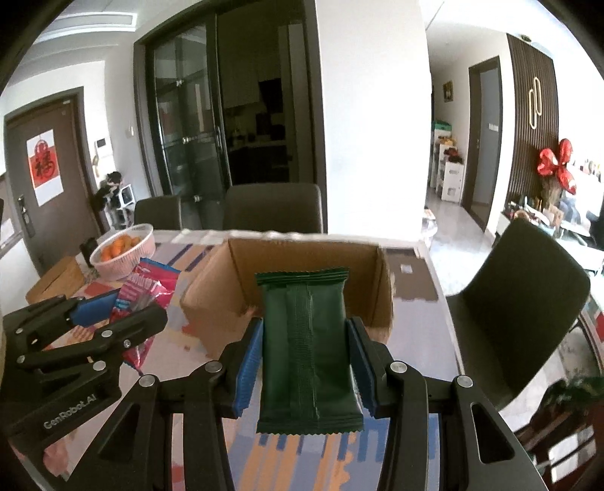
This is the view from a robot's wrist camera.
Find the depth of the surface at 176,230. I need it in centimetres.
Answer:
About 77.6 cm
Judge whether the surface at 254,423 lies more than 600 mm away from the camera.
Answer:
No
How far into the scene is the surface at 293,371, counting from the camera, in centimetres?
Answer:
About 9.1 cm
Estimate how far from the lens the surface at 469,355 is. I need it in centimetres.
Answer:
About 49.8 cm
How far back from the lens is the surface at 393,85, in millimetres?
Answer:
About 901 mm
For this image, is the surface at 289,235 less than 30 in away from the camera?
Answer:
Yes
